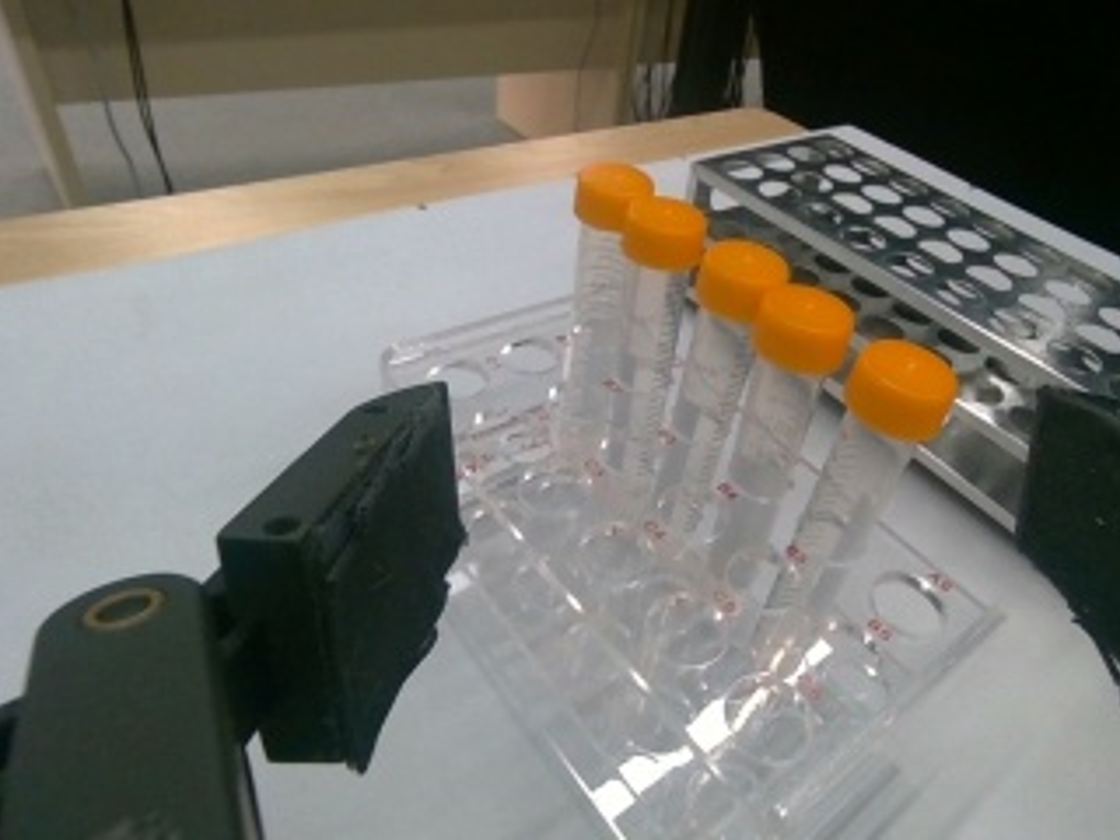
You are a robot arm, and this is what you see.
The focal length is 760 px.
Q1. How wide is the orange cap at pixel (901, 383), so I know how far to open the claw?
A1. roughly 1.9 cm

